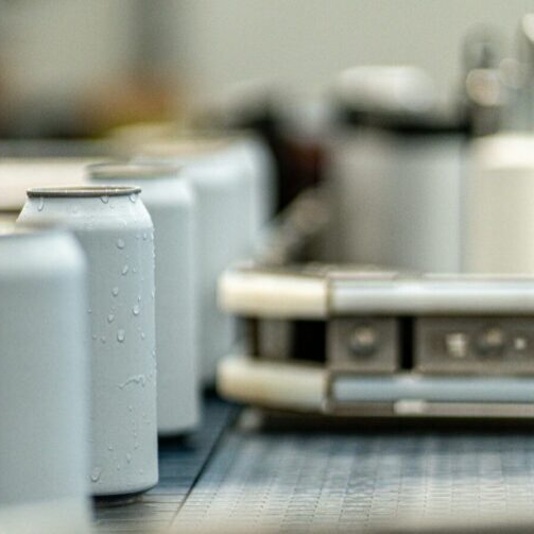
**Give me the depth of the blurry can at (115, 328). I need it in cm.**
112.7

